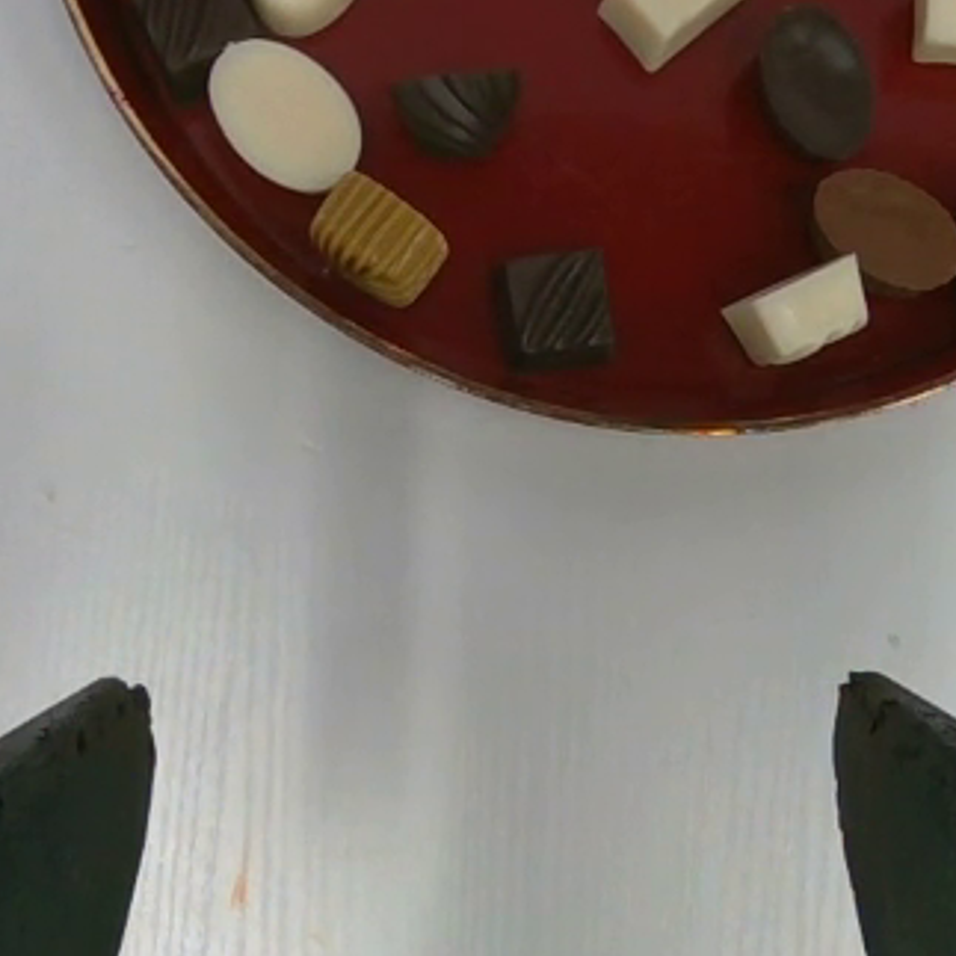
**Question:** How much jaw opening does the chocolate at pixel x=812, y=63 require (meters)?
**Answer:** 0.026

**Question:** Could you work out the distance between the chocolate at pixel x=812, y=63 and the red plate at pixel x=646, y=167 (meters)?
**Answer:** 0.045

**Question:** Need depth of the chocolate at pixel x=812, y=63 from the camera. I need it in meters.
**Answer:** 0.298

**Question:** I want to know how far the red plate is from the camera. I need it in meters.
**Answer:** 0.309

